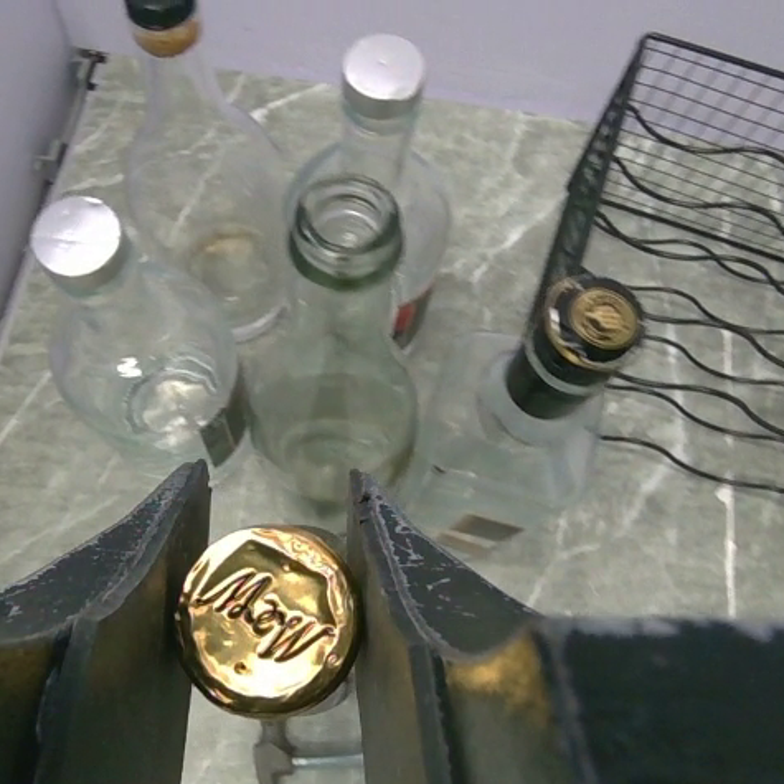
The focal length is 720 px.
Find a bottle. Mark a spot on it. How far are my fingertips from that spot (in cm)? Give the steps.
Where the fingertips would meet: pixel (282, 484), depth ≈ 14.9 cm
Bottle: pixel (203, 172), depth ≈ 36.9 cm
Ahead = object depth - fingertip depth = 36.9 - 14.9 = 22.0 cm
Right of the fingertips ≈ -5.0 cm
Down from the fingertips ≈ -13.6 cm
Distance = √(ahead² + right² + down²) = √(22.0² + (-5.0)² + (-13.6)²) = 26.3 cm
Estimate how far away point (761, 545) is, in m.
0.455
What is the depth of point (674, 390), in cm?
49.0
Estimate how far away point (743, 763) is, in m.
0.030
